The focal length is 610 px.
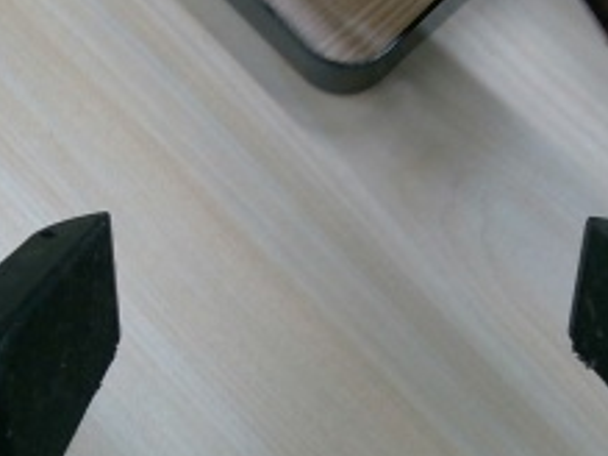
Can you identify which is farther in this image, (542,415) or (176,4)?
(176,4)

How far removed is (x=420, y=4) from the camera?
21.5cm

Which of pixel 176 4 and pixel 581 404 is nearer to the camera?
pixel 581 404

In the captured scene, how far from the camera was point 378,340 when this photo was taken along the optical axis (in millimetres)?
206

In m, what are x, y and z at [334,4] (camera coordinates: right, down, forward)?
(0.011, -0.081, 0.215)

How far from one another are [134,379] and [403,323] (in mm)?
93

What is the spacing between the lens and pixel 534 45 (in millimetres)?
220

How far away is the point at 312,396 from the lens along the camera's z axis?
0.204 meters

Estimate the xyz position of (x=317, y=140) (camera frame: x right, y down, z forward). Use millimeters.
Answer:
(5, -31, 215)

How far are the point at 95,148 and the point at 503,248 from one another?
0.149 metres

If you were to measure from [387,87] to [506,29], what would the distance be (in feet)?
0.162

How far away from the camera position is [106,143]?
217mm

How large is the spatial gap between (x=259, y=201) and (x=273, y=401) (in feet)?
0.224

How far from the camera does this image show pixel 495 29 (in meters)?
0.220

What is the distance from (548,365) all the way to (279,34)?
5.67 inches

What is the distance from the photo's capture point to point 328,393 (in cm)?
20.4

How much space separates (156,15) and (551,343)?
0.600 ft

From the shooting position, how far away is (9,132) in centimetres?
21.8

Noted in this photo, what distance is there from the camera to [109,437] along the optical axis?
0.667ft

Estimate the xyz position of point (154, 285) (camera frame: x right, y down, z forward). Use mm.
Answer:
(-52, 20, 210)
